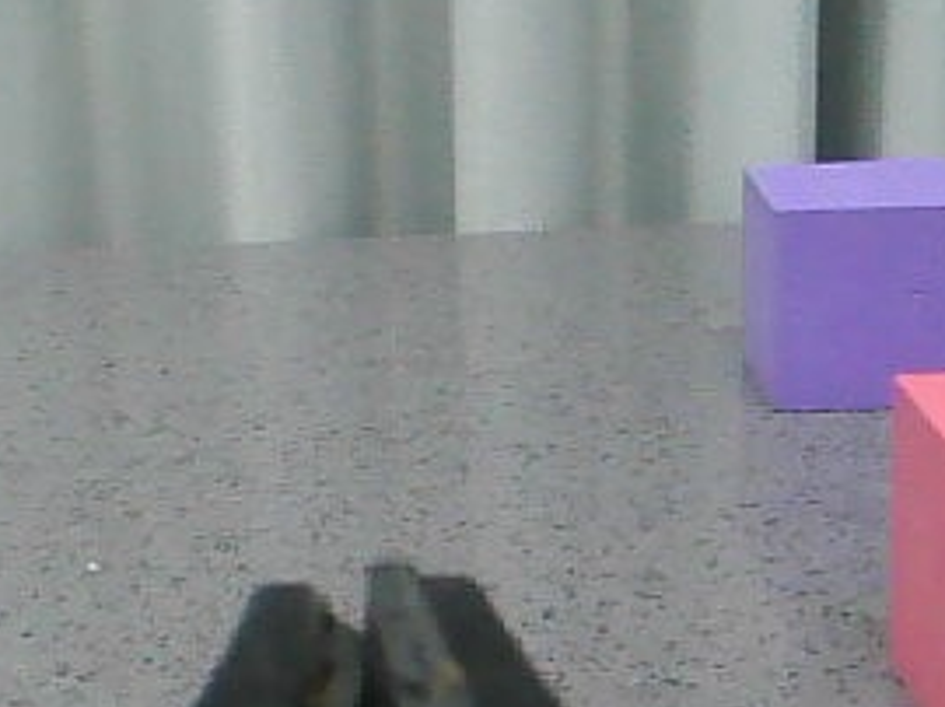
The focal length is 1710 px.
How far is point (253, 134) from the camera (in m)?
0.71
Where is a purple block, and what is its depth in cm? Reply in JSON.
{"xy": [869, 257], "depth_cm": 47.6}
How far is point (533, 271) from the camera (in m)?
0.65
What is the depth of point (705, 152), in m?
0.72
